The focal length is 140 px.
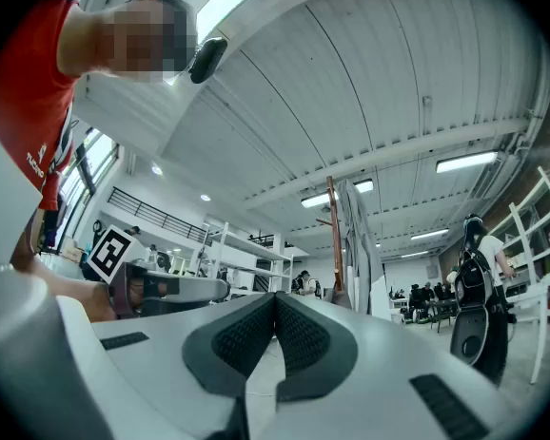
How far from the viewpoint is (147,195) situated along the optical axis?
10.311ft

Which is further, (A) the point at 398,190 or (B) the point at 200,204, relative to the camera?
(B) the point at 200,204

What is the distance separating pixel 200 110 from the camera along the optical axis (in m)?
1.395

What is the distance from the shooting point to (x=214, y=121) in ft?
5.041

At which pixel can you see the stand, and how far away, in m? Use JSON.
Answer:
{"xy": [335, 235], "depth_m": 0.617}

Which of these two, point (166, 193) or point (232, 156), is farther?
point (166, 193)

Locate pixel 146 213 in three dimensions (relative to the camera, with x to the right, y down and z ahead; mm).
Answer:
(-3690, -171, 3325)

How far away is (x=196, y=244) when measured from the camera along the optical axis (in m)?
4.130

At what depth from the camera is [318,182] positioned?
215.1cm

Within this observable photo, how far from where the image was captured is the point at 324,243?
15.375 feet

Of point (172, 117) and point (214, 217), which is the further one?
point (214, 217)

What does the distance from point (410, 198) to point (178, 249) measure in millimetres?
6287

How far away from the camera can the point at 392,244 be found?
4288 mm

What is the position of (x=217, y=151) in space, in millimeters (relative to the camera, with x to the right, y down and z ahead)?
(-872, -1030, 1964)

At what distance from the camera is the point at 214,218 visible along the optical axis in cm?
390.1

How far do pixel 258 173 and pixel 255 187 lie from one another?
374 mm

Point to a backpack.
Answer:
[476,288]

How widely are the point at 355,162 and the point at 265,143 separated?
1.281 meters

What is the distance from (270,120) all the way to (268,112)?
0.322 ft
